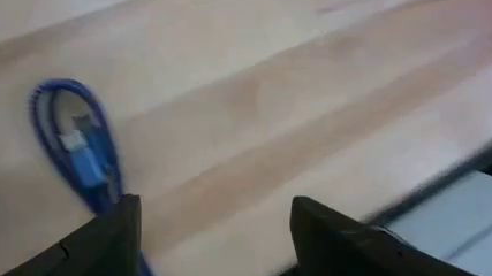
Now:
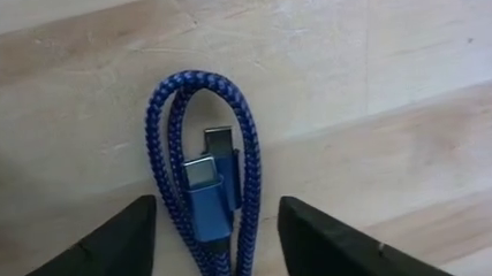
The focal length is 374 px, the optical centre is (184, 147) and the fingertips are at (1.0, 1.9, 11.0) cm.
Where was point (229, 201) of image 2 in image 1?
[101, 160]
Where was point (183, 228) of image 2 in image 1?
[72, 180]
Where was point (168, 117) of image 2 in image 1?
[47, 111]
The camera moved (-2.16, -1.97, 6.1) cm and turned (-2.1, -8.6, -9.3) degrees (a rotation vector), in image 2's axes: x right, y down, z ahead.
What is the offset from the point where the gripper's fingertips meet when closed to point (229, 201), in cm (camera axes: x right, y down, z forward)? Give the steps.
In image 1: (101, 160)
Lens distortion: small
Corrected for the turn = (101, 160) rotated by (2.1, 8.6, 9.3) degrees = (158, 137)
Disparity in x = 158 - 229 = -71 px
Pixels from centre = 158 - 184 = -26 px
Depth = (focal length × move right - pixels from centre × move ahead) / disparity = (374 × (-2.16) - (-26) × 6.1) / (-71) = (-807.84 - (-158.6)) / (-71) = -649.24 / (-71) = 9.1 cm
Right of the camera = (x - centre x) × depth / focal length = (229 - 184) × 9.1 / 374 = 1.1 cm
Down from the camera = (y - centre y) × depth / focal length = (201 - 147) × 9.1 / 374 = 1.3 cm
From the fingertips = (right, down, depth) - fingertips = (1.1, 1.3, 9.1) - (1.0, 1.9, 11.0) = (0.1, -0.6, -1.9) cm
Would the fingertips close on that exact spot? maybe
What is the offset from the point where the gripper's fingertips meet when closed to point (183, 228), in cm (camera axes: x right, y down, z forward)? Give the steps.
In image 1: (72, 180)
Lens distortion: small
Corrected for the turn = (72, 180) rotated by (2.1, 8.6, 9.3) degrees = (128, 152)
Disparity in y = 152 - 228 = -76 px
Pixels from centre = 152 - 147 = 5 px
Depth = (focal length × move down - pixels from centre × move ahead) / disparity = (374 × (-1.97) - 5 × 6.1) / (-76) = (-736.78 - 30.5) / (-76) = -767.28 / (-76) = 10.1 cm
Right of the camera = (x - centre x) × depth / focal length = (183 - 184) × 10.1 / 374 = 0.0 cm
Down from the camera = (y - centre y) × depth / focal length = (228 - 147) × 10.1 / 374 = 2.2 cm
From the fingertips = (right, down, depth) - fingertips = (0.0, 2.2, 10.1) - (1.0, 1.9, 11.0) = (-1.0, 0.3, -0.9) cm
Would the fingertips close on that exact spot? yes
